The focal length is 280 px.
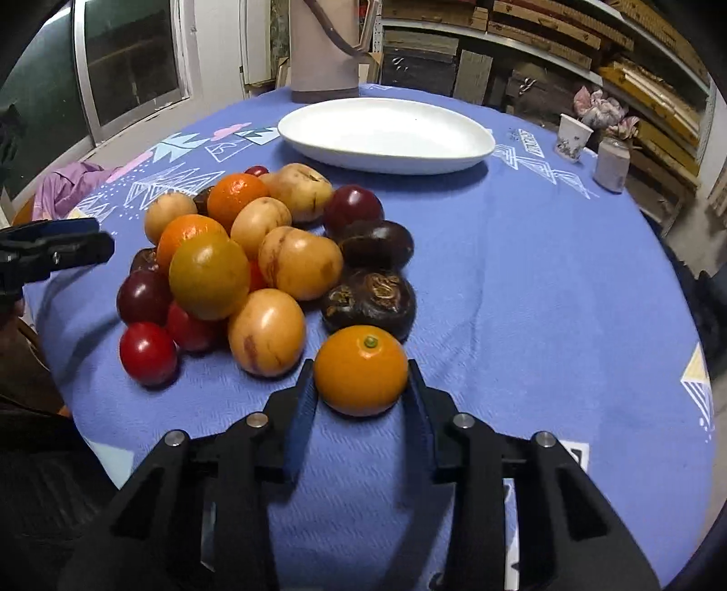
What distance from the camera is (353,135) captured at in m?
0.313

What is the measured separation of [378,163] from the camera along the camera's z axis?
0.215 m

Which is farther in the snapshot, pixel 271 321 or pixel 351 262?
pixel 351 262

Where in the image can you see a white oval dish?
(386, 134)

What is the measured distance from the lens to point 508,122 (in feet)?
1.558

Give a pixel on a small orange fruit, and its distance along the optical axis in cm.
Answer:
(361, 375), 9.7 cm

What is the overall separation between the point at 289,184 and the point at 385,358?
0.444 feet

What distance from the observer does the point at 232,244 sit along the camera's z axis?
109mm

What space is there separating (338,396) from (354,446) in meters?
0.026

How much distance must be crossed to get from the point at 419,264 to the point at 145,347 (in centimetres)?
16.3

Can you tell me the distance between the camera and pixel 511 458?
0.208ft

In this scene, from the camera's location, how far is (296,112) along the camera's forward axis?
1.005 feet

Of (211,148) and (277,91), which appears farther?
(277,91)

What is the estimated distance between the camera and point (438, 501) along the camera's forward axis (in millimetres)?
88

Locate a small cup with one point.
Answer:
(574, 137)

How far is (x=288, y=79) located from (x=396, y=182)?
5.293 feet

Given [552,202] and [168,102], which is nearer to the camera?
[552,202]

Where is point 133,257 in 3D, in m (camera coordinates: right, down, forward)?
(-0.192, -0.036, 0.179)

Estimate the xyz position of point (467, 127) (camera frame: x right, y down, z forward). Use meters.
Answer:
(0.148, -0.234, 0.308)

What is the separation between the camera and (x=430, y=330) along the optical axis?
0.144 m

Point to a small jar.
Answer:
(611, 164)
